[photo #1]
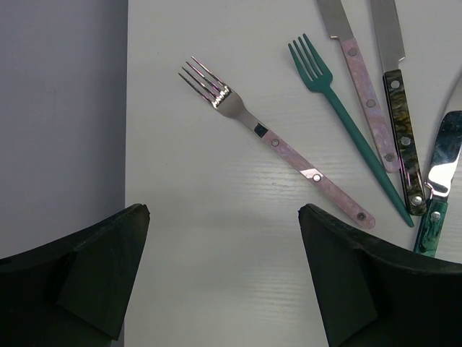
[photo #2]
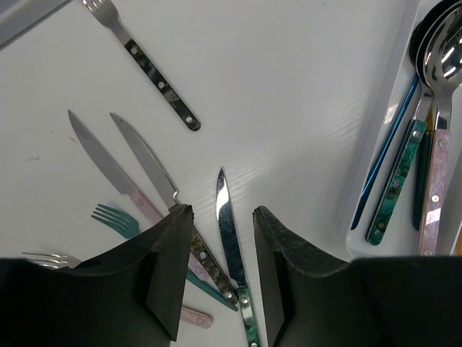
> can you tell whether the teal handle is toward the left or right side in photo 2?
Right.
